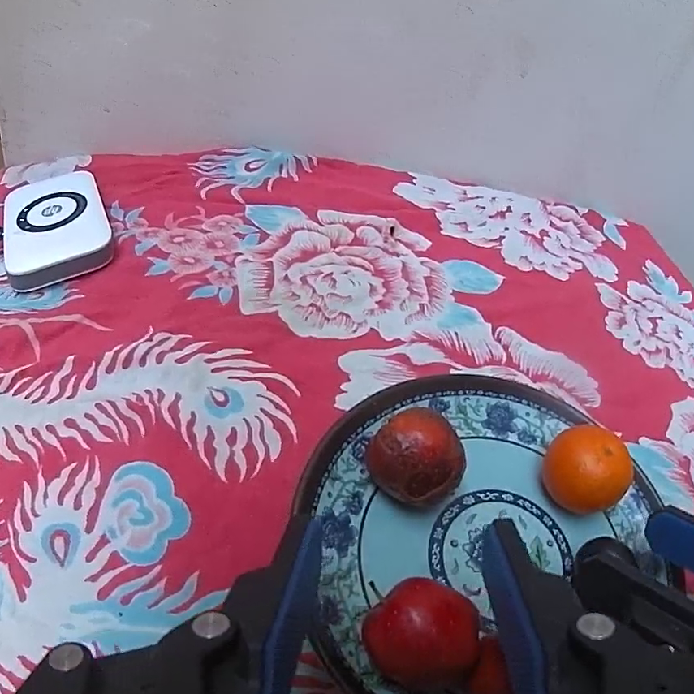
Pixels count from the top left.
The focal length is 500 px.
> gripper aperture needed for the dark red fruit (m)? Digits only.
0.030
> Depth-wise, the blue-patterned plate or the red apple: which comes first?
red apple
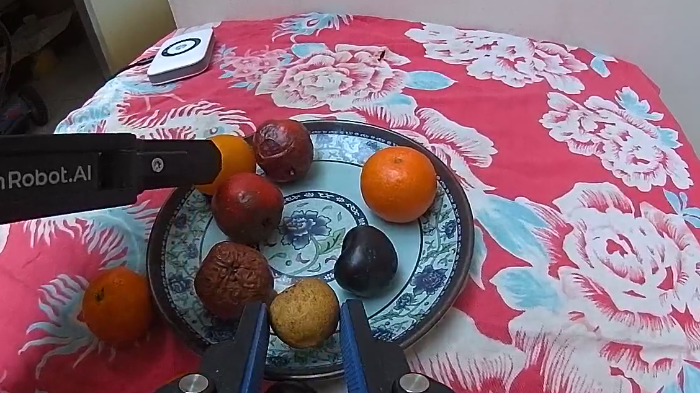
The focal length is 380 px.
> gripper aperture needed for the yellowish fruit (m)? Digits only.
0.024
